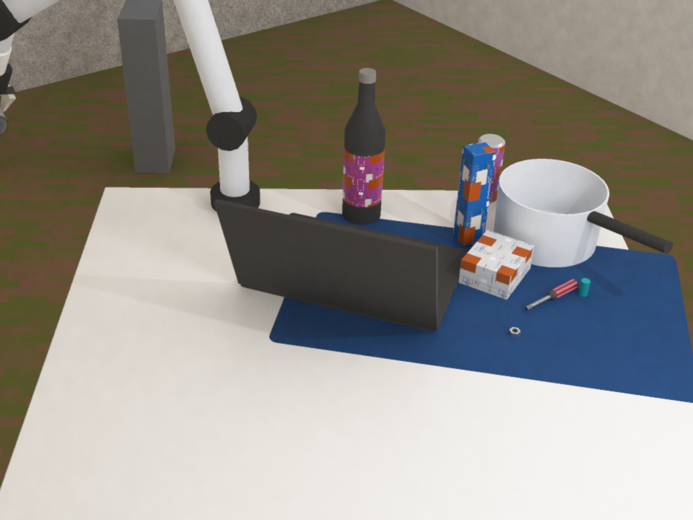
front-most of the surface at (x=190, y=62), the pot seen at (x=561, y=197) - The pot seen at (x=561, y=197).
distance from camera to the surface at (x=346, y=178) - 1.76 metres.
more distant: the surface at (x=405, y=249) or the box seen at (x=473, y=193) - The box seen at (x=473, y=193).
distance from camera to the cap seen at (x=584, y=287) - 1.62 metres.
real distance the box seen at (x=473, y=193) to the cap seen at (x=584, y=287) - 0.26 metres.
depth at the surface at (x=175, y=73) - 4.45 metres.
